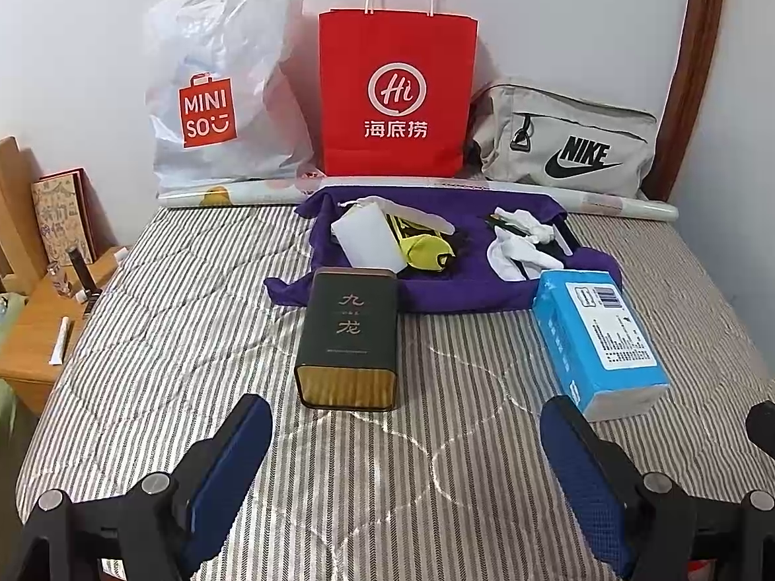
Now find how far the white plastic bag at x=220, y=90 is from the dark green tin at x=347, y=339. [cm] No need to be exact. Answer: A straight line from the dark green tin at x=347, y=339 to the white plastic bag at x=220, y=90 would be 40 cm long.
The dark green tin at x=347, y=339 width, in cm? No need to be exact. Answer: The span of the dark green tin at x=347, y=339 from edge to edge is 8 cm.
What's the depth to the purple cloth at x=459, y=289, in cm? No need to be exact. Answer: The purple cloth at x=459, y=289 has a depth from the camera of 42 cm.
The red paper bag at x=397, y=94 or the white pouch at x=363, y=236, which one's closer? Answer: Measured from the camera, the closer of the white pouch at x=363, y=236 and the red paper bag at x=397, y=94 is the white pouch.
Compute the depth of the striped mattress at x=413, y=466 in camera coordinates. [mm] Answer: Relative to the camera, the striped mattress at x=413, y=466 sits at a depth of 306 mm.
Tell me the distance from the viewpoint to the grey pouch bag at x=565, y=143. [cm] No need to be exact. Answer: Along the camera's viewing axis, the grey pouch bag at x=565, y=143 is 59 cm out.
